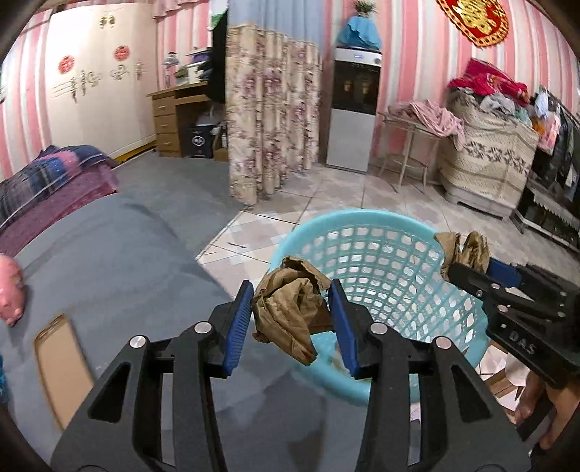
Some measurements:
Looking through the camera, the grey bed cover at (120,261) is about 0.209 m away.
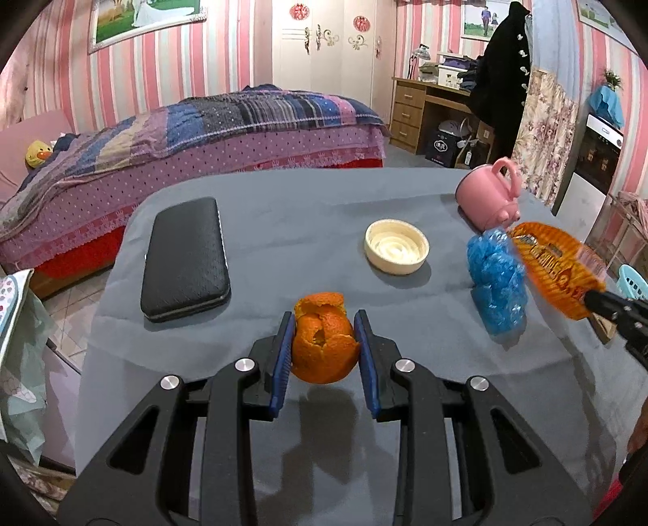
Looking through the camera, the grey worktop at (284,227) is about 0.253 m away.
